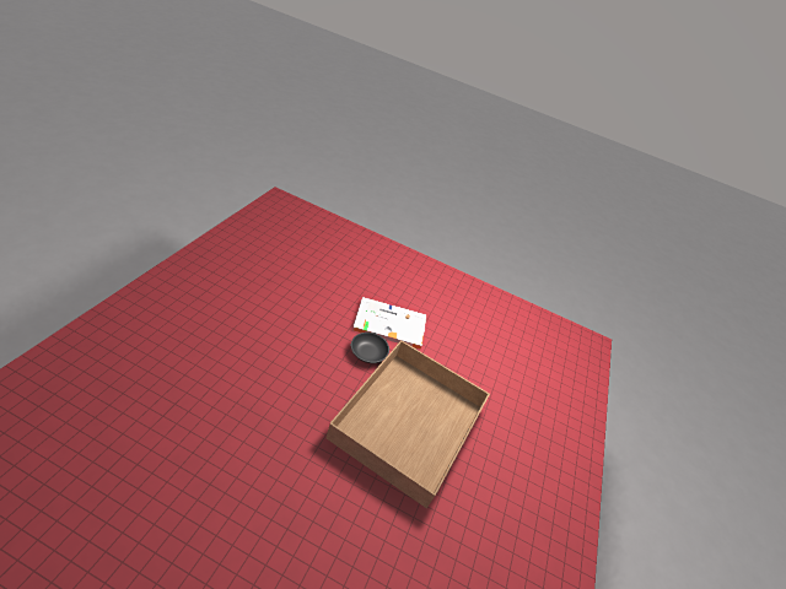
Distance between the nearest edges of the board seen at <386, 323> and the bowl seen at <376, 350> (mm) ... 13
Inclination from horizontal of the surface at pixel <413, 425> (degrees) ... 0
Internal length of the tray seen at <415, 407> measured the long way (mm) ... 266
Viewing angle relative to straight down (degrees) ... 49
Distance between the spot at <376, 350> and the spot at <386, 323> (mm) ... 85
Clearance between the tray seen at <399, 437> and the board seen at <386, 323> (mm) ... 39
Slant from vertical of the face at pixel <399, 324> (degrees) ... 89
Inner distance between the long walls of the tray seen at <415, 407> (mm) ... 219
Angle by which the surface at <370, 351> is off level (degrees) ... 1
